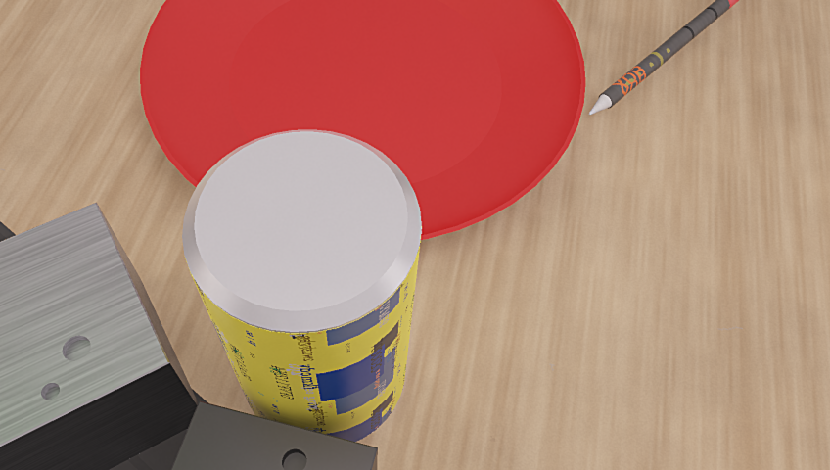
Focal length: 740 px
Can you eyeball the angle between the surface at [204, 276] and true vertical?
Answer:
45°
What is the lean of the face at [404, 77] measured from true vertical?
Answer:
90°
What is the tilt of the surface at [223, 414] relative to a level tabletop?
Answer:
1°
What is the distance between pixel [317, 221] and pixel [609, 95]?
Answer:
9.1 inches
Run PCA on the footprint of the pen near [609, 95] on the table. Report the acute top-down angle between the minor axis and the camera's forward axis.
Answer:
44°
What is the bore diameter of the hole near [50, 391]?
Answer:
0.2 inches
